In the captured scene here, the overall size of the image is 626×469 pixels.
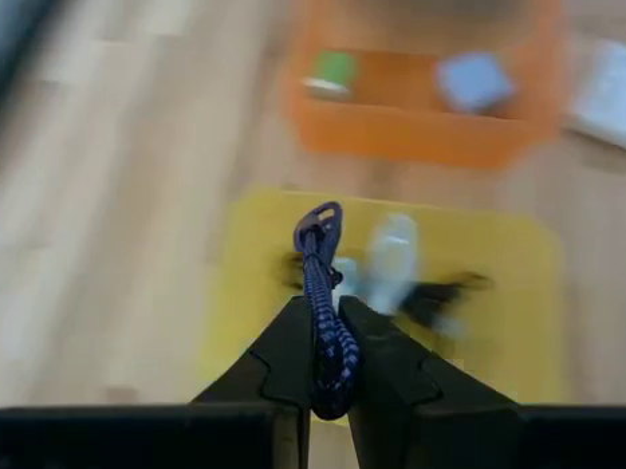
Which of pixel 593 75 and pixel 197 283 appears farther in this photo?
pixel 593 75

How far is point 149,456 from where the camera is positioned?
0.035 metres

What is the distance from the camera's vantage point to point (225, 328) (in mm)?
298

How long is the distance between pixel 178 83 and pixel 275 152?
0.121 metres

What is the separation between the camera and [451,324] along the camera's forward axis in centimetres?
27.6

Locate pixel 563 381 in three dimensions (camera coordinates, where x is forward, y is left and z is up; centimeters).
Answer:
(28.0, -15.7, -9.2)

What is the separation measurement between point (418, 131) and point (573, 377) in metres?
0.187

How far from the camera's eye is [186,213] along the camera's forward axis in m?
0.339

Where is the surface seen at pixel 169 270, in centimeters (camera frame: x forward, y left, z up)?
(32.1, 10.9, -2.7)

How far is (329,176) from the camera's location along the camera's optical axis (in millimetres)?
347

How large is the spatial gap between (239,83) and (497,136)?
22.2 cm

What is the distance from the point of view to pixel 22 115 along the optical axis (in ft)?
1.270

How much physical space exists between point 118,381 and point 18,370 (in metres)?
0.077

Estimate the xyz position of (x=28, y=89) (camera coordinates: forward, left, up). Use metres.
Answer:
(0.399, 0.274, 0.140)

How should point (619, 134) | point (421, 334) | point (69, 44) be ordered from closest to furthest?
point (421, 334) → point (619, 134) → point (69, 44)

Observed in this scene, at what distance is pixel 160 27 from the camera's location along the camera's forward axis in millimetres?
423

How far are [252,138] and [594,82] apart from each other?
0.932 feet

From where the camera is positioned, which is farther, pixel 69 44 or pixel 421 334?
pixel 69 44

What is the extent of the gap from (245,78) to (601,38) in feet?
1.012

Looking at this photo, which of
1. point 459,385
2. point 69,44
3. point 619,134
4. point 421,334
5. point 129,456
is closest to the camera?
point 129,456

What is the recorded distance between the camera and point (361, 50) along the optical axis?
0.396m

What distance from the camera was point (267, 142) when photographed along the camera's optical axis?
362 mm

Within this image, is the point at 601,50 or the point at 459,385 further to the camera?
the point at 601,50
